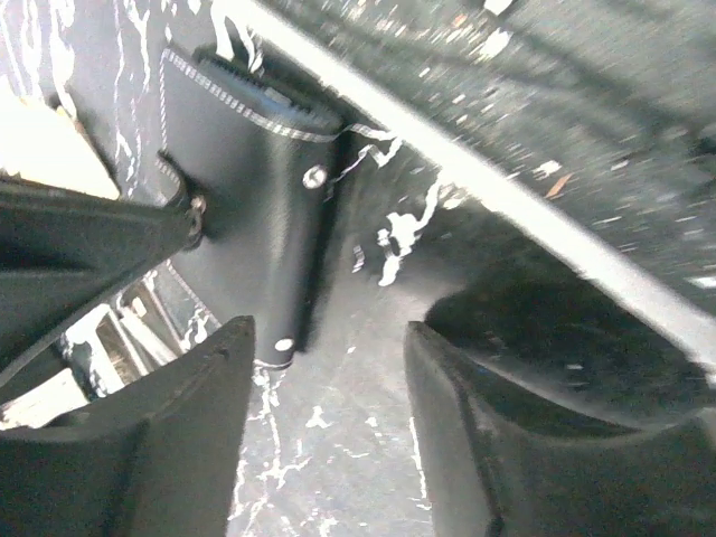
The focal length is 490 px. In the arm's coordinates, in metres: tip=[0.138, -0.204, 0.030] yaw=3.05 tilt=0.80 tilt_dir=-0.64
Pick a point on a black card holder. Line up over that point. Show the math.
Black card holder: at (250, 134)
Where the gripper would land: (368, 303)
Offset right in the image ~ -0.033 m
Offset up in the image ~ 0.054 m
Image right, in the arm's axes = (cos(yaw), sin(yaw)) = (cos(3.05), sin(3.05)) = (-0.996, 0.091)
Image up, in the arm's axes = (-sin(yaw), cos(yaw)) = (-0.091, -0.996)
Move = offset right * image right + offset up * image up = -0.033 * (-0.996, 0.091) + 0.054 * (-0.091, -0.996) = (0.028, -0.057) m
New position = tip + move = (0.138, -0.204) + (0.028, -0.057) = (0.166, -0.261) m
Distance to move = sqrt(0.028**2 + (-0.057)**2) = 0.064 m
Lined up before moving (within 0.02 m)? 0.064 >= 0.02, so no
